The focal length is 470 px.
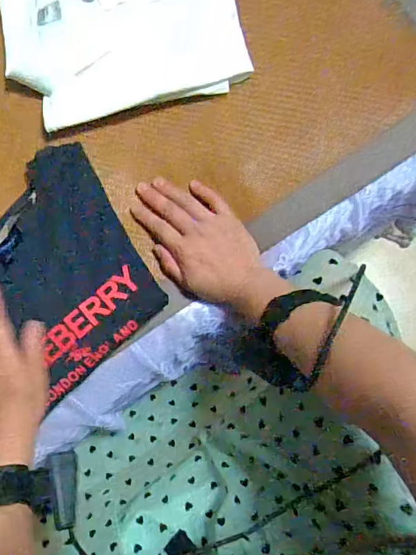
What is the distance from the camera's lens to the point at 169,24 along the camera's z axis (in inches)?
21.16

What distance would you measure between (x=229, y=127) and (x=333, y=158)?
11.7cm

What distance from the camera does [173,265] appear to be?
0.518m

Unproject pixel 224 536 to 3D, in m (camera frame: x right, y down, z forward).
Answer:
(0.017, 0.278, 0.483)

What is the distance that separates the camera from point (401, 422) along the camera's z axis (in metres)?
0.396

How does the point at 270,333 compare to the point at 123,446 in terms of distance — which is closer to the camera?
the point at 270,333

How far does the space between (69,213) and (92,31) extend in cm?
20.8

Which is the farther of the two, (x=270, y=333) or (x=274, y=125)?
(x=274, y=125)

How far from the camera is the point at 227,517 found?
19.85 inches

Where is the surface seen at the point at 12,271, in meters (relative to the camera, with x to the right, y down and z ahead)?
(-0.212, -0.006, 0.489)

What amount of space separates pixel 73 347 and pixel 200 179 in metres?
0.236

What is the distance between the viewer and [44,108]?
1.725 feet

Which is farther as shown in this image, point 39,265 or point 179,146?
point 179,146

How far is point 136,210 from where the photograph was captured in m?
0.532

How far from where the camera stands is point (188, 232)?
0.519 metres

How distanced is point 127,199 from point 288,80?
21.6 centimetres

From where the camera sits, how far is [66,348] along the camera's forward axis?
481mm

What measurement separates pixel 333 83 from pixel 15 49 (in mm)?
356

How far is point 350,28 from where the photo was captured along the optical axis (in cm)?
52.7

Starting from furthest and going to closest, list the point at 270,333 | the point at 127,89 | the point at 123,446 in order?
the point at 123,446, the point at 127,89, the point at 270,333

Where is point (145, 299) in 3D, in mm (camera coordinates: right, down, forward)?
(-68, 25, 501)

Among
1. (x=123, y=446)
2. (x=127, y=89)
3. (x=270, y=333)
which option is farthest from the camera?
(x=123, y=446)

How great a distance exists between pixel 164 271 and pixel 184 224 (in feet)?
0.184
